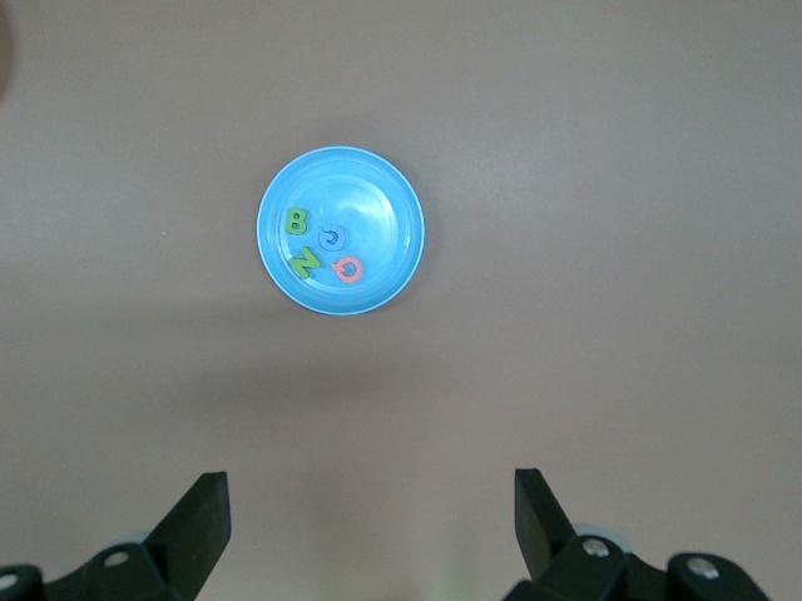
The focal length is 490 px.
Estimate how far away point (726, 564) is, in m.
0.096
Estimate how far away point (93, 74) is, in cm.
57.6
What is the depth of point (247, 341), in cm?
61.8
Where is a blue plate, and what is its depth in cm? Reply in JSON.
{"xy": [389, 202], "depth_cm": 58.7}
